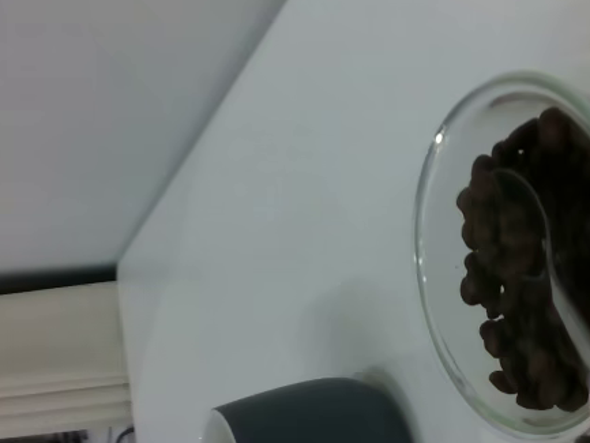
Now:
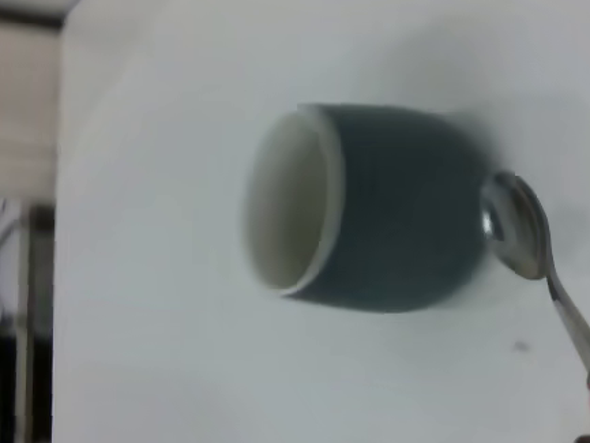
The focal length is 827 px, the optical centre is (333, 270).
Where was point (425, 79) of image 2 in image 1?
[350, 336]
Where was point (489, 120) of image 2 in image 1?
[397, 376]
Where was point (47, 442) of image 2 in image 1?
out of view
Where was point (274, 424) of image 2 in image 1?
out of view
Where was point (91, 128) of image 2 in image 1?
[148, 361]
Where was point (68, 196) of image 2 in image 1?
[142, 422]
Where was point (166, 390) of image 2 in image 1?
out of view
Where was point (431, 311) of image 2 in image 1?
out of view
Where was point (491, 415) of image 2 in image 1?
out of view
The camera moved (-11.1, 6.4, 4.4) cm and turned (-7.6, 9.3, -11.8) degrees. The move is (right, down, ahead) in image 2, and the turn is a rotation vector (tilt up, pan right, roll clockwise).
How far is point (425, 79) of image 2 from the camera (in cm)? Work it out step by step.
Match in image 1: (350, 336)
Lens distortion: small
Without the rotation = (350, 336) rotated by (7.6, -9.3, 11.8) degrees = (213, 215)
Parallax in x = 213 - 425 = -212 px
Pixels from centre = 213 - 333 = -120 px
Depth = (focal length · move right - pixels from centre · move ahead) / parallax = (827 · (-11.1) - (-120) · 4.4) / (-212) = (-9179.7 - (-528)) / (-212) = -8651.7 / (-212) = 40.8 cm
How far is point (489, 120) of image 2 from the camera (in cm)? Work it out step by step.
Match in image 1: (397, 376)
Lens distortion: small
Without the rotation = (397, 376) rotated by (7.6, -9.3, 11.8) degrees = (252, 263)
Parallax in x = 252 - 489 = -237 px
Pixels from centre = 252 - 333 = -81 px
Depth = (focal length · move right - pixels from centre · move ahead) / parallax = (827 · (-11.1) - (-81) · 4.4) / (-237) = (-9179.7 - (-356.4)) / (-237) = -8823.3 / (-237) = 37.2 cm
